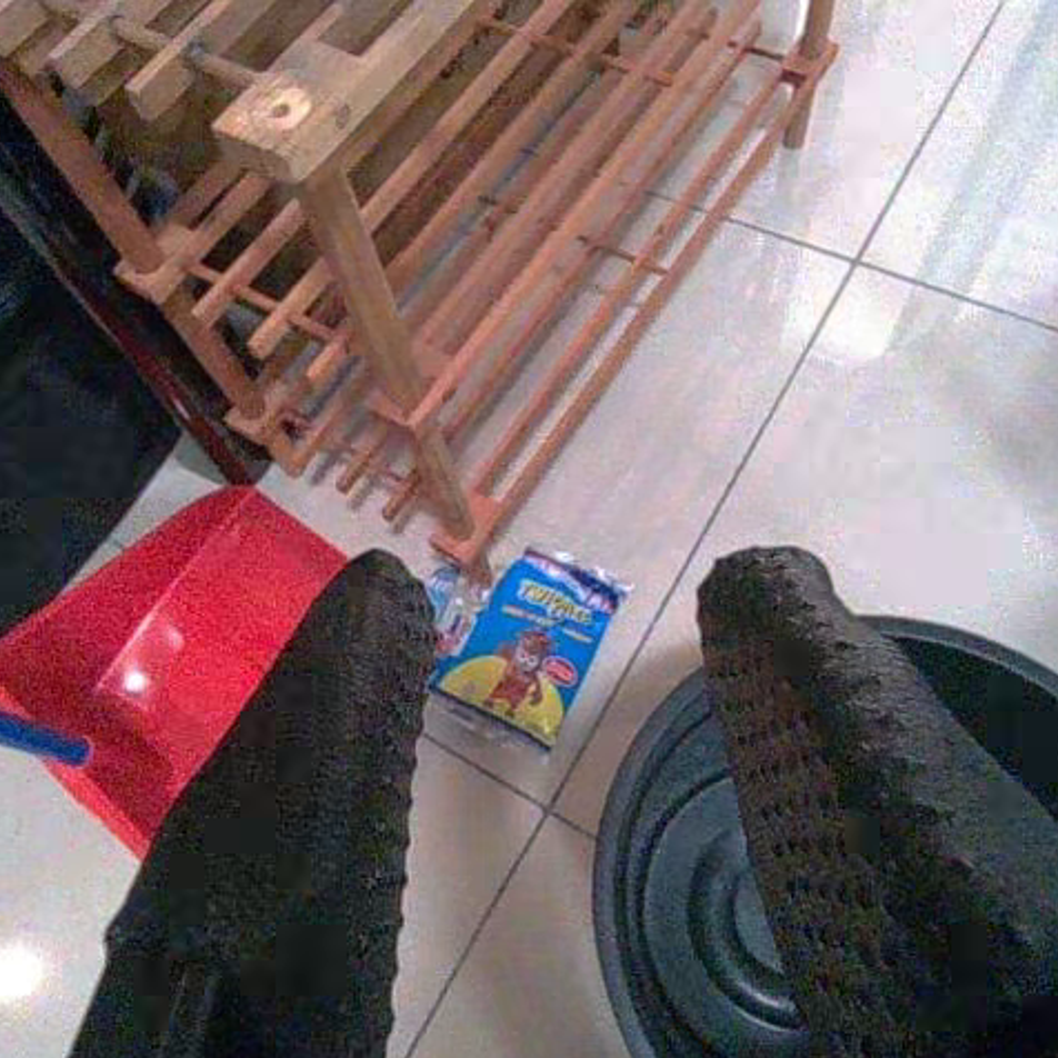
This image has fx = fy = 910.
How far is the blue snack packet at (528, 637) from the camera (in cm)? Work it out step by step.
True size ≈ 14.1 cm
Edge pixels: (491, 713), (569, 558)
Apparent size = sqrt((569 - 491)^2 + (713 - 558)^2) = 174 px
Distance from the camera = focal length * true size / apparent size = 910 * 14.1 / 174 = 73.7 cm
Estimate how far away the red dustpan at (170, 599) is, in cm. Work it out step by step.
True size ≈ 28.4 cm
Edge pixels: (52, 773), (245, 490)
Apparent size = sqrt((245 - 52)^2 + (773 - 490)^2) = 343 px
Distance from the camera = focal length * true size / apparent size = 910 * 28.4 / 343 = 75.3 cm
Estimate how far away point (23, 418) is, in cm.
68.5
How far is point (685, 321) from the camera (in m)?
0.843
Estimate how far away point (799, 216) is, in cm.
87.0
